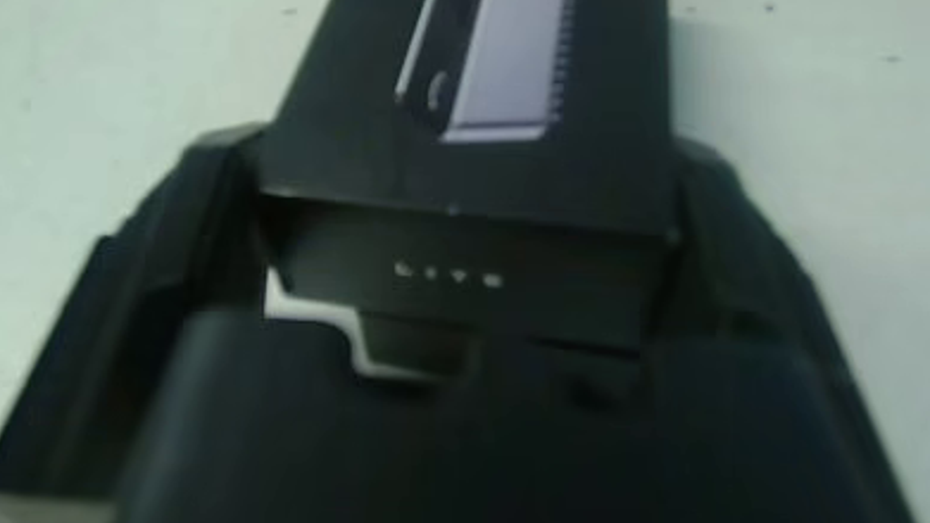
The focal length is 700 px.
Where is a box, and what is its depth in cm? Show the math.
Location: (469, 139)
Endpoints: (302, 62), (668, 87)
Size in pixels = sqrt((668 - 302)**2 + (87 - 62)**2) = 367 px
Physical size ~ 5.3 cm
Depth = focal length * physical size / size in pixels = 700 * 5.3 / 367 = 10.1 cm
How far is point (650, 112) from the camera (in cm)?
9.7
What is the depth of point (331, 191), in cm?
9.1
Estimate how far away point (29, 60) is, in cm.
17.1
